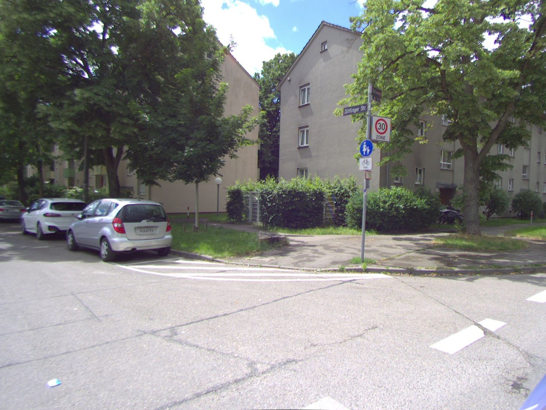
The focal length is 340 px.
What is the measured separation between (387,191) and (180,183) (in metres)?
17.4

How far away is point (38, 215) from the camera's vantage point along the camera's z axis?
44.0 ft

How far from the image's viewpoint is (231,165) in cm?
3069

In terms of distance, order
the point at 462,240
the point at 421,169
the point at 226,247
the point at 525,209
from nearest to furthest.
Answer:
the point at 226,247, the point at 462,240, the point at 421,169, the point at 525,209

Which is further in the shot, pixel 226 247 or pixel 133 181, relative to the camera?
pixel 133 181

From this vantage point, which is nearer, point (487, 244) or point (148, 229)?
point (148, 229)

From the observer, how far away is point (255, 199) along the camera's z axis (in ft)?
60.1

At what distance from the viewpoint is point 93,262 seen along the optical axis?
8.51m

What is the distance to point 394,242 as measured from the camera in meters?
11.4

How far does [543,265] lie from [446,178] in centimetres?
1508

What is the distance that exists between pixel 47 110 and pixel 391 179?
52.0ft

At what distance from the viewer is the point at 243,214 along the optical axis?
64.7 feet

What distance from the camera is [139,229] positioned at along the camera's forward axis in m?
9.05

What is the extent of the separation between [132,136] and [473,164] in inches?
549

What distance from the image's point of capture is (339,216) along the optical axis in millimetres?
18307

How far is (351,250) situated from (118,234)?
636 centimetres

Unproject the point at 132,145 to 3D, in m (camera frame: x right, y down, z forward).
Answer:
(-6.01, -2.45, 14.81)

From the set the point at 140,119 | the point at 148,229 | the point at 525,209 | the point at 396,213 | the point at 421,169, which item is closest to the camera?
the point at 148,229

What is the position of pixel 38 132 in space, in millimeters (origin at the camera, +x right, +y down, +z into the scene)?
(-12804, -3806, 19103)

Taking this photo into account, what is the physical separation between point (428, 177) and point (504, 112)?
8.85 meters

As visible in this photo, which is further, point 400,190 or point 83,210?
point 400,190

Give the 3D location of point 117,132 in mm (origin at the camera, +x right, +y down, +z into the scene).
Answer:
(-6300, -2861, 14100)

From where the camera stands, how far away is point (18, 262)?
8330mm
